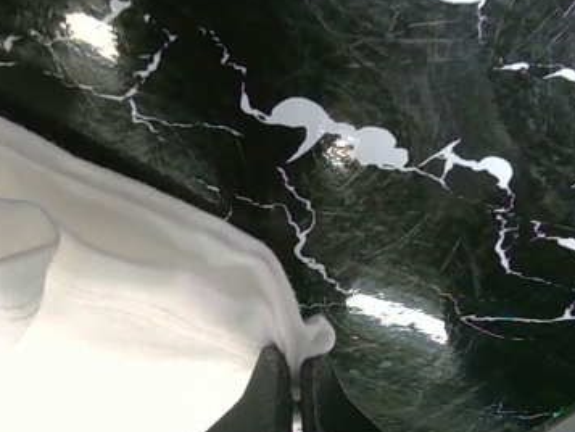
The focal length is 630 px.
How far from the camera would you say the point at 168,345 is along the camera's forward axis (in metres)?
0.141

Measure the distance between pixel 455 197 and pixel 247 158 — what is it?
0.044 m

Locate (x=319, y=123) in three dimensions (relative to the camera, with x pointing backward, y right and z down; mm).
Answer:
(-116, 6, -16)

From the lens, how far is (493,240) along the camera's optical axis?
0.463ft

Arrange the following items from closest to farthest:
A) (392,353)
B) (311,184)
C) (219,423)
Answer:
(219,423)
(311,184)
(392,353)

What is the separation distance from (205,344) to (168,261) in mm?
24

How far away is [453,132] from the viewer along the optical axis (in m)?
0.121

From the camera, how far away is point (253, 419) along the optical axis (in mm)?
97

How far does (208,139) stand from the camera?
0.117m

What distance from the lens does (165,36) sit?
0.103m

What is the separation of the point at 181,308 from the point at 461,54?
0.074m

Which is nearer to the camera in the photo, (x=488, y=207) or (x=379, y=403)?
(x=488, y=207)

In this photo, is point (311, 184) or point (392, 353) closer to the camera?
point (311, 184)

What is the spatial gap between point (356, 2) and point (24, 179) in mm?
65

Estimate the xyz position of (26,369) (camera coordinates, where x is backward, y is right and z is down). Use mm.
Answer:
(-140, -59, 35)

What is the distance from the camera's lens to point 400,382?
17.7 cm

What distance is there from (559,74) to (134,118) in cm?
7.6

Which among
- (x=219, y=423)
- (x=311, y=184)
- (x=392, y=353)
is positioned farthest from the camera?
(x=392, y=353)

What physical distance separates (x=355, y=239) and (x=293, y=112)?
1.38 inches

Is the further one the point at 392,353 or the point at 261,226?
the point at 392,353

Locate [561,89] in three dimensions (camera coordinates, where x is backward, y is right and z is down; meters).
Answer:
(-0.116, 0.050, -0.023)

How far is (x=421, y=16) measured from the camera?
105mm

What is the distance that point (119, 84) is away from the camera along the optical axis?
108mm
